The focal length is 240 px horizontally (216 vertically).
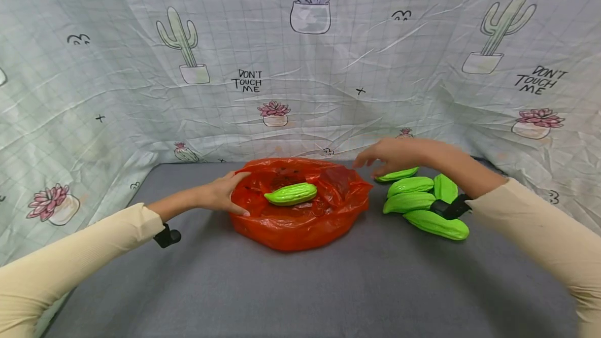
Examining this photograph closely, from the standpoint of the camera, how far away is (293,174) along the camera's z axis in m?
0.638

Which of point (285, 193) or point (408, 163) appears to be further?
point (285, 193)

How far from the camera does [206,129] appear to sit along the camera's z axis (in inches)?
25.09

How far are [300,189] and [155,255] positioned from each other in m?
0.357

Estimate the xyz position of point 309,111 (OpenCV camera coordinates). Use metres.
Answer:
(0.024, -0.165, 0.614)

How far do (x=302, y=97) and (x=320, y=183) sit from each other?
23.7 centimetres

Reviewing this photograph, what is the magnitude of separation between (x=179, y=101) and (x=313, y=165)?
1.216 feet

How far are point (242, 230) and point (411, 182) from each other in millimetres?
423

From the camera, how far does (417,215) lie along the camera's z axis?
53.0 centimetres

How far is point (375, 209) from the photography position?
23.07 inches

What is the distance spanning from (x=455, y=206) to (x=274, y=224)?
0.307 m

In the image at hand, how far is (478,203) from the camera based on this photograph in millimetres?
324

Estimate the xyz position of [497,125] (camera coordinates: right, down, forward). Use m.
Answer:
(0.482, -0.119, 0.594)

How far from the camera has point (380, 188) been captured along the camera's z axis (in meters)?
0.626

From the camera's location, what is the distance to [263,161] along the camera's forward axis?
55.1cm

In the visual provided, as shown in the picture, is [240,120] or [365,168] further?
[240,120]

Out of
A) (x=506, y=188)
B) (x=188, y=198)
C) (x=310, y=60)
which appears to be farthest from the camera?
(x=310, y=60)

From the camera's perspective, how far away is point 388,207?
556 millimetres

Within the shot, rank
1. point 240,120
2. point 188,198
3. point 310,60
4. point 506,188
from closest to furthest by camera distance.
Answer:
point 506,188
point 188,198
point 310,60
point 240,120

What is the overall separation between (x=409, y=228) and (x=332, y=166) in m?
0.233

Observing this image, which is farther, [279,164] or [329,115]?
[329,115]

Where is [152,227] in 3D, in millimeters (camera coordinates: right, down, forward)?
(-219, 96, 349)

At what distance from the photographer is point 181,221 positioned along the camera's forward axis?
0.576 meters
